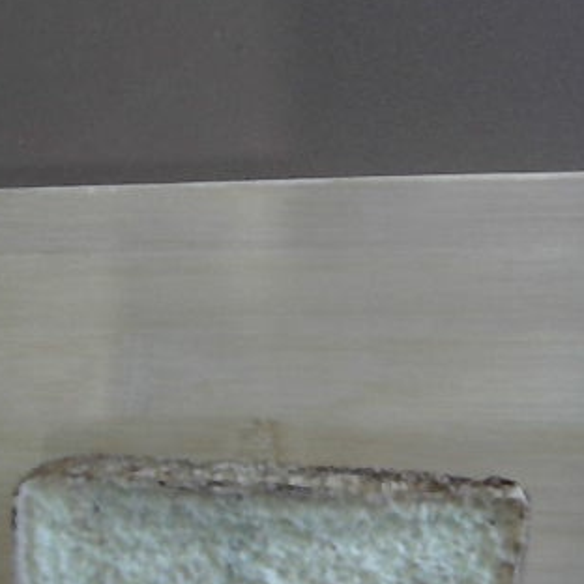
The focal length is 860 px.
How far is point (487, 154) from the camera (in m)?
0.20
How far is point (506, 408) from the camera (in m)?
0.19
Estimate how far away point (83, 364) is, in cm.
20.4
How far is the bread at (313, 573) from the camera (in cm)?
18.7
